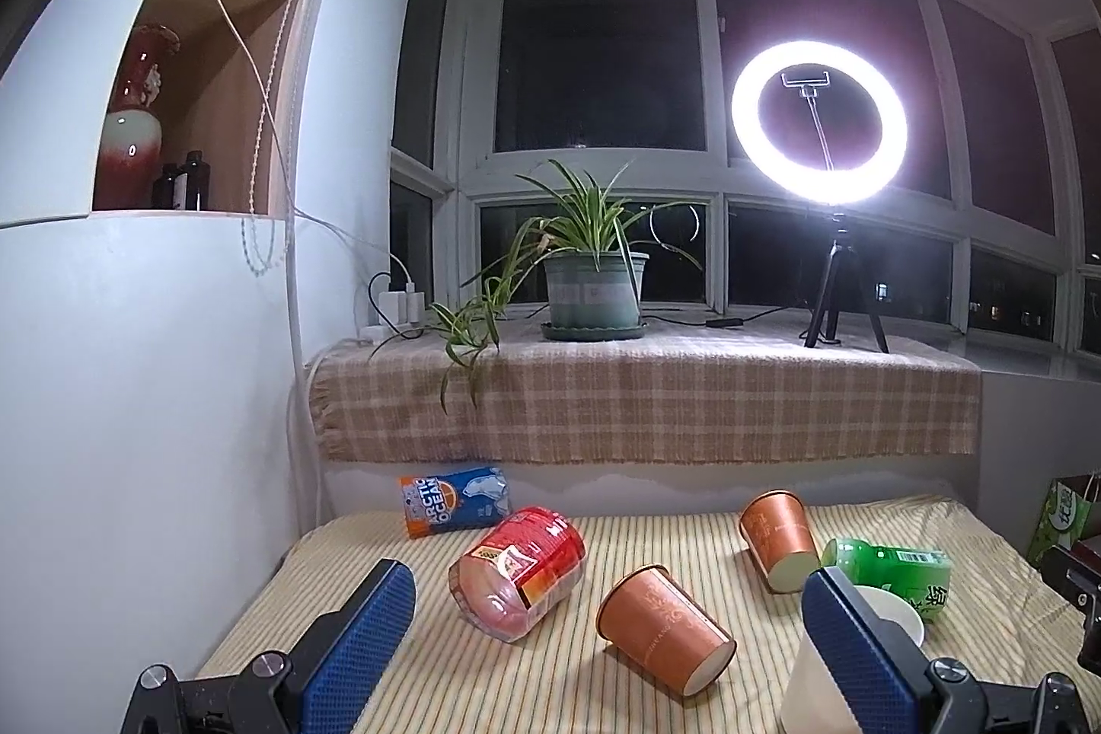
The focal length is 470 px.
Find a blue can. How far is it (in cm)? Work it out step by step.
Location: (454, 502)
Edges: (451, 473), (460, 530)
Span in pixels = sqrt((460 - 451)^2 + (530 - 473)^2) = 58 px
Physical span: about 6.4 cm
Depth = focal length * physical span / span in pixels = 470 * 6.4 / 58 = 51.9 cm
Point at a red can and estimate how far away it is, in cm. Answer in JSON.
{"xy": [518, 574], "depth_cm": 32.1}
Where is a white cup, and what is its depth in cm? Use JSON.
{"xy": [823, 703], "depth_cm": 20.8}
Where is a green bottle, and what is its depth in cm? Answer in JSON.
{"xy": [899, 570], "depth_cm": 31.8}
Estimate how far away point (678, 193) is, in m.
1.09
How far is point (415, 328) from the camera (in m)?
0.71
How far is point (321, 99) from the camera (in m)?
0.43
